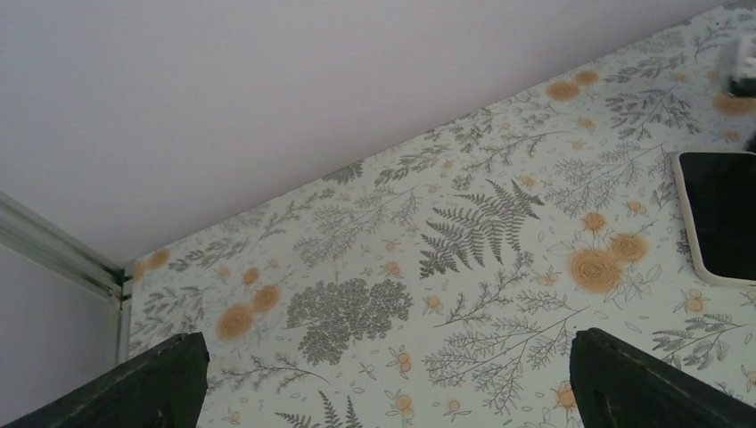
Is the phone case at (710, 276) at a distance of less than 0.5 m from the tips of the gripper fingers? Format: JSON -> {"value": true}
